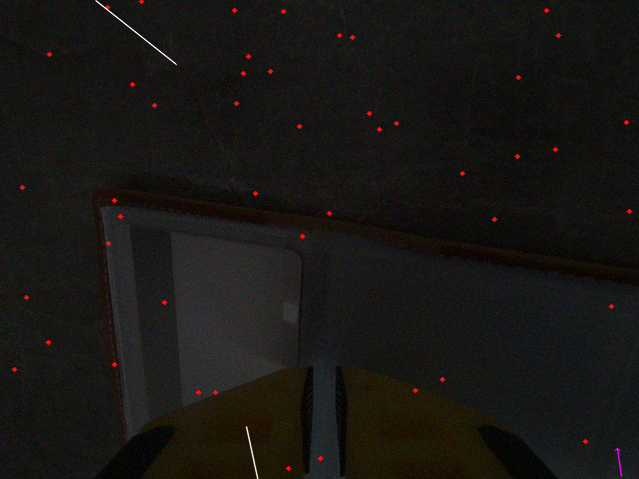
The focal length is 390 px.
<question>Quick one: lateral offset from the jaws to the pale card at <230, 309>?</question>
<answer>Left by 1 inch.</answer>
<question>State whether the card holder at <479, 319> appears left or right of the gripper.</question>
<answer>Right.</answer>
